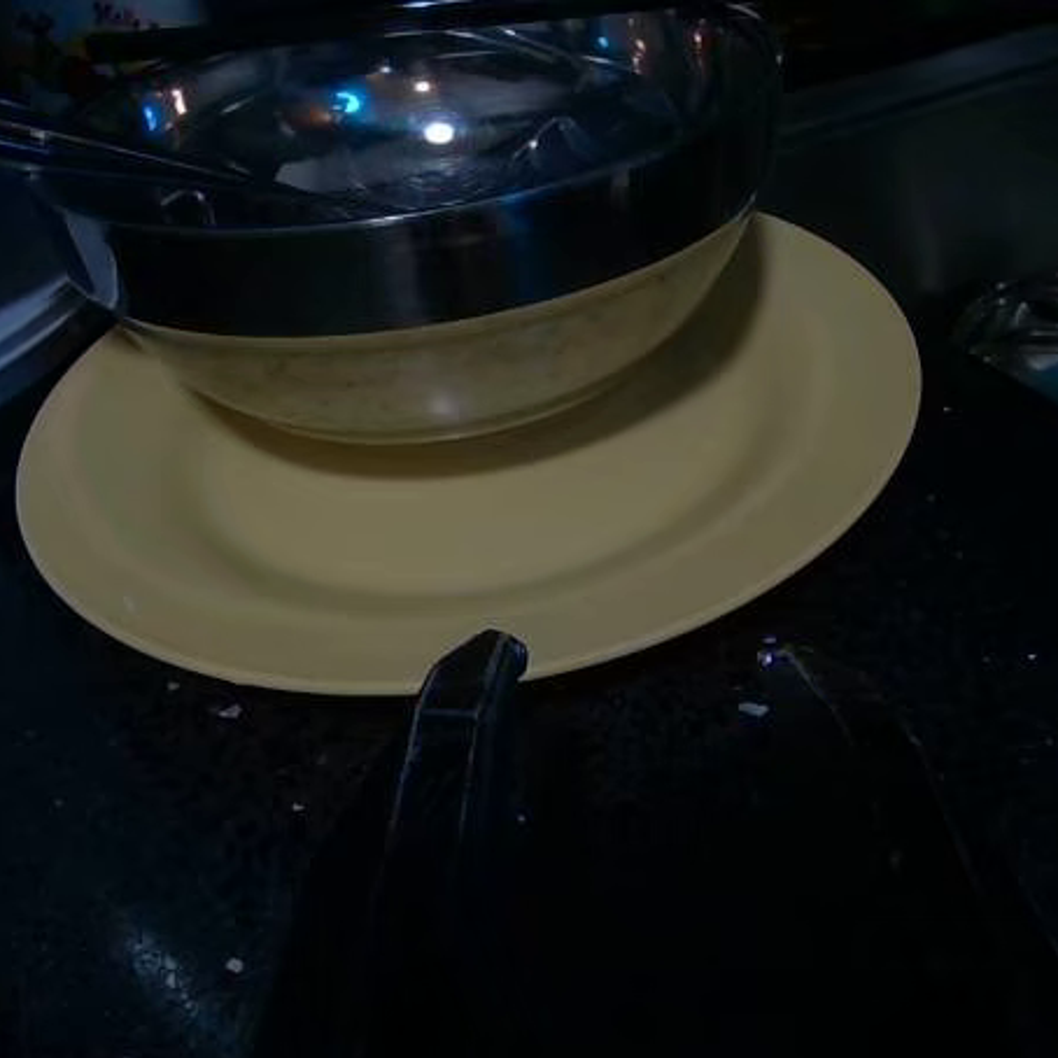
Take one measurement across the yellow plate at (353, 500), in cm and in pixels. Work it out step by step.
Actual size ≈ 19.2 cm
Endpoints: (34, 559), (917, 398)
Apparent size = √((917 - 34)² + (559 - 398)²) = 898 px
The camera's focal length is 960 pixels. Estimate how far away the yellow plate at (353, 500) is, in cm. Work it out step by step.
Depth = focal length · actual size / apparent size = 960 · 19.2 / 898 = 20.5 cm
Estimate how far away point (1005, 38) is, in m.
0.489
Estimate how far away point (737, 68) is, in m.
0.222
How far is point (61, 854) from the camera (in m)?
0.160
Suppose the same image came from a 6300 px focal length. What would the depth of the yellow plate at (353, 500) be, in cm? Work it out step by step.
Depth = focal length · actual size / apparent size = 6300 · 19.2 / 898 = 134.7 cm
